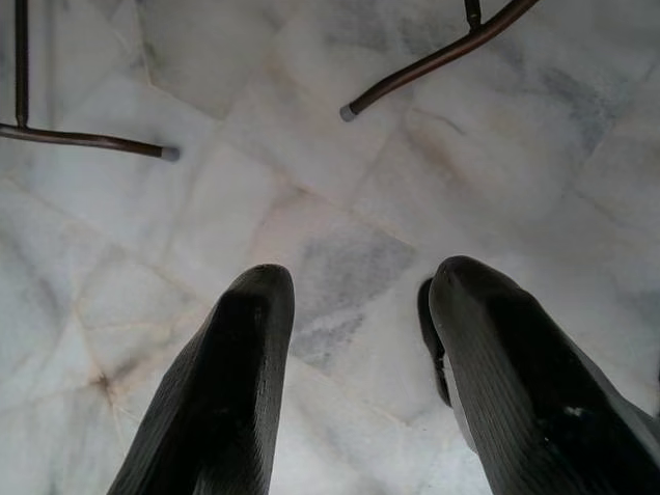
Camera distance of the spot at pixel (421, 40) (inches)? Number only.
26.9
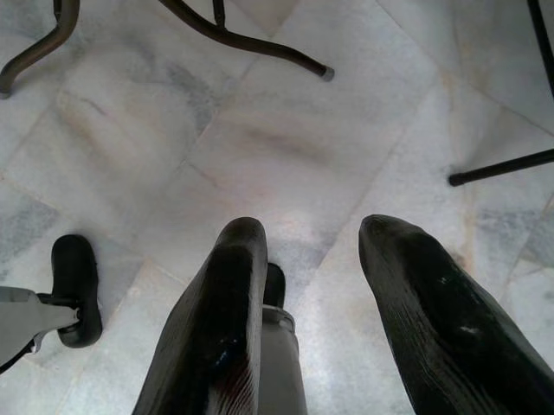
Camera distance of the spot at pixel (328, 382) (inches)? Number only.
24.1
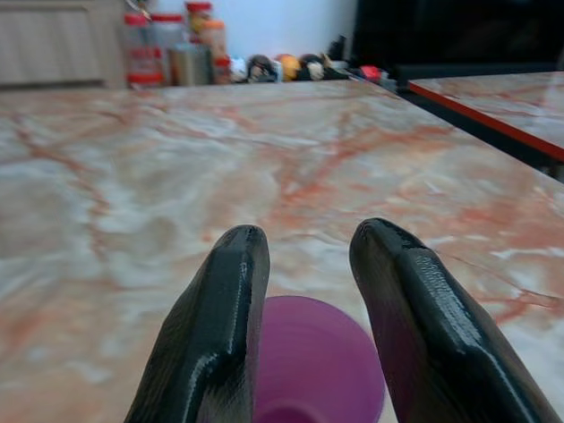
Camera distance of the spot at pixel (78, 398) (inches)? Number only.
8.4
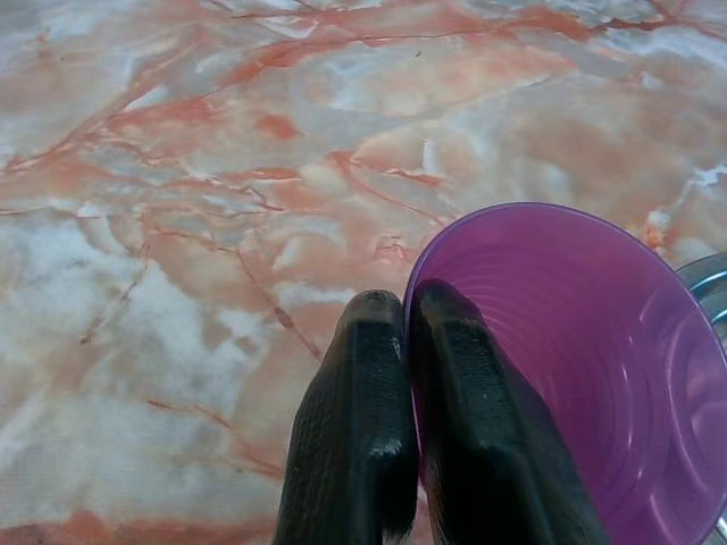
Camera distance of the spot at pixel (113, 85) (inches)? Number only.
10.9
